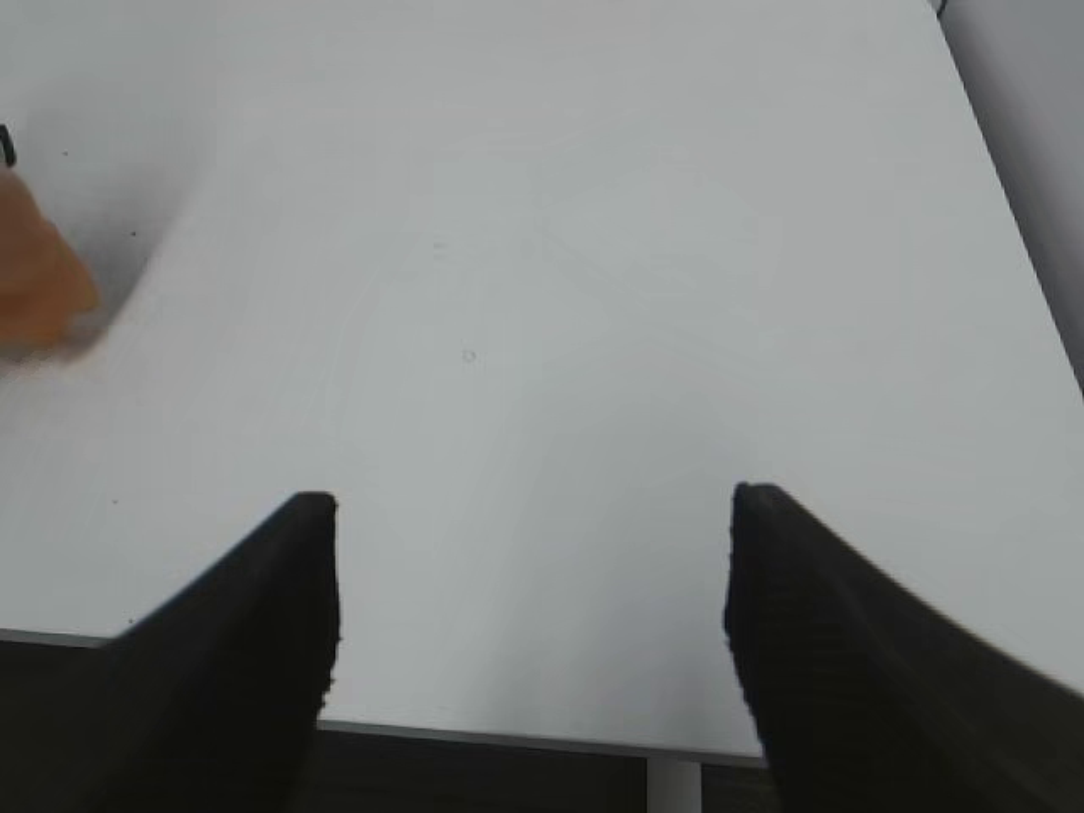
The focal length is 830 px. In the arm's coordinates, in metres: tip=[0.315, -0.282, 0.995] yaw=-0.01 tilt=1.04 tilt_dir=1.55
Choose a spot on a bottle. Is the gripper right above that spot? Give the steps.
Bottle: at (38, 280)
Where the gripper would land: (515, 801)
Error right in the picture ≈ -0.213 m
Error up in the picture ≈ 0.204 m
Picture right, in the arm's axes = (cos(yaw), sin(yaw)) = (cos(-0.01), sin(-0.01)) = (1.000, -0.010)
Picture up, in the arm's axes = (-sin(yaw), cos(yaw)) = (0.010, 1.000)
Move = error right × picture right + error up × picture up = -0.213 × (1.000, -0.010) + 0.204 × (0.010, 1.000) = (-0.211, 0.206) m
New position = tip + move = (0.315, -0.282) + (-0.211, 0.206) = (0.104, -0.076) m
Distance to move = √((-0.211)² + 0.206²) = 0.295 m
Lined up (within 0.02 m)? 0.295 ≥ 0.02, so no
